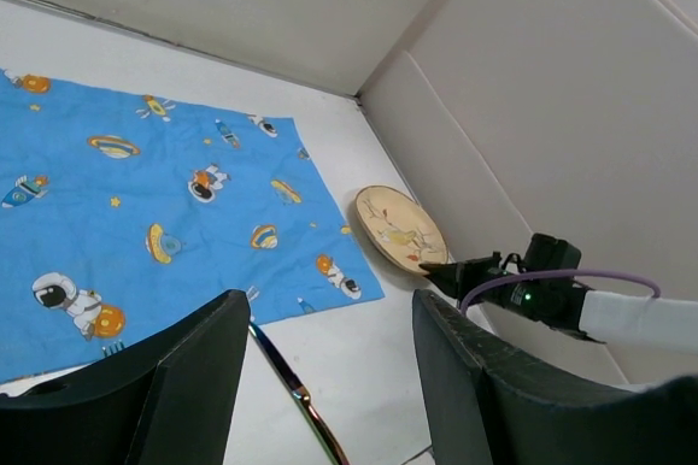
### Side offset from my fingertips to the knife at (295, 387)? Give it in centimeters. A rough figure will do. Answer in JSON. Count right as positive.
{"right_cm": -5}

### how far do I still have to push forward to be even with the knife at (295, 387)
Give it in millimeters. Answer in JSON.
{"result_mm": 129}

